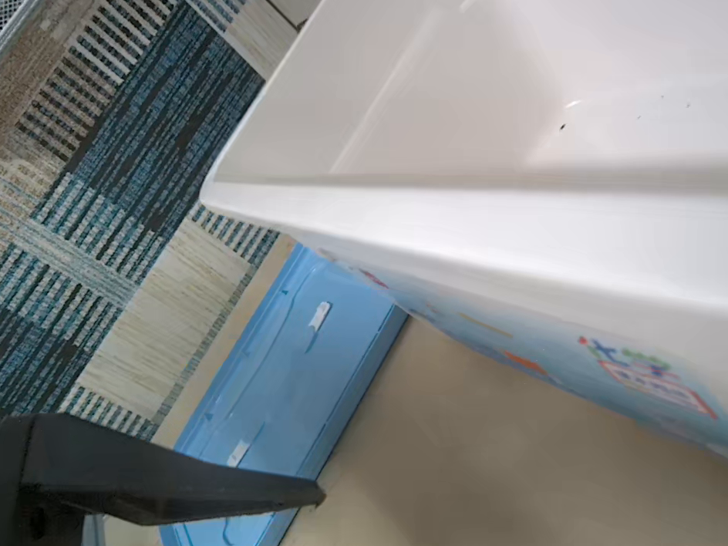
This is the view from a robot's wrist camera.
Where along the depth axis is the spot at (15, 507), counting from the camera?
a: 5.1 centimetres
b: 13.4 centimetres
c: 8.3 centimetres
b
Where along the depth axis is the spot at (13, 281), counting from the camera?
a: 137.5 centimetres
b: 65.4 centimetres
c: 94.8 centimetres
b
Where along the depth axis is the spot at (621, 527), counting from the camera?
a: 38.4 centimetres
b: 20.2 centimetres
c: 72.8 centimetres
b
